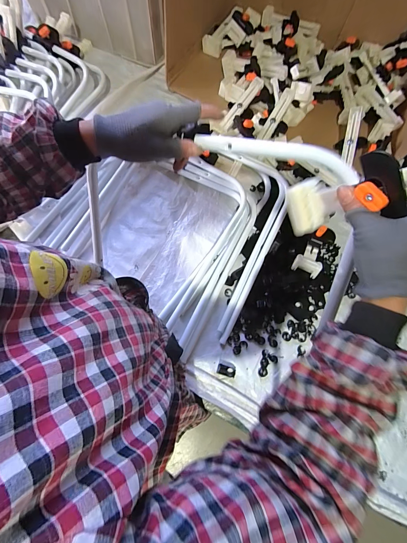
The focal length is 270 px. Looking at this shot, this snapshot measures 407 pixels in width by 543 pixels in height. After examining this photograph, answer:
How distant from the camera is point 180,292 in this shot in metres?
0.646

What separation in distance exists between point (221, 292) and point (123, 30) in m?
0.864

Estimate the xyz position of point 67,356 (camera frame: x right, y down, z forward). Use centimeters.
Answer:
(-8.4, 5.3, 16.5)

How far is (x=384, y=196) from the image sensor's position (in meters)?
0.252

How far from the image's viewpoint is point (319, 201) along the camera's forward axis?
1.094 ft

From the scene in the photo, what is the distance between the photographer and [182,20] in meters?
1.126

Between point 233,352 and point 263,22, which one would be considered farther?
point 263,22

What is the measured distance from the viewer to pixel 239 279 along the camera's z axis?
0.656 m

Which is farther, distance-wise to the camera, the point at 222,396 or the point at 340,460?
the point at 222,396

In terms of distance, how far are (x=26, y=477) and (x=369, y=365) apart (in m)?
0.241

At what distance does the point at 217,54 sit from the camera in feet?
2.949

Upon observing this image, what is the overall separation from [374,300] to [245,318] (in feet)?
1.300

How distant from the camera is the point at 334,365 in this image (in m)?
0.241

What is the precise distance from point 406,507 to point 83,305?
0.727m

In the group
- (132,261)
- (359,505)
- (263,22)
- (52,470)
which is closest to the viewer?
(52,470)

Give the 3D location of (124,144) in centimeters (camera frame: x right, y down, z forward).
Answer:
(-9.1, -14.7, 30.9)

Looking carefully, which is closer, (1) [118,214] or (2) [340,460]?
(2) [340,460]

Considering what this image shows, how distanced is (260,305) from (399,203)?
400 millimetres

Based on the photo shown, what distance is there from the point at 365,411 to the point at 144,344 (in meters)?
0.200

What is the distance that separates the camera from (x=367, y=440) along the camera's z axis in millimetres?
237

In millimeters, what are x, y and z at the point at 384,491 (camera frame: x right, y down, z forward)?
(363, 441, 535)

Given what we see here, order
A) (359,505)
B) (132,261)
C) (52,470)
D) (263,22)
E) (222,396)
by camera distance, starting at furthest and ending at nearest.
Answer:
(263,22)
(132,261)
(222,396)
(359,505)
(52,470)

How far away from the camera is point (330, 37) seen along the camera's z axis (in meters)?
0.957
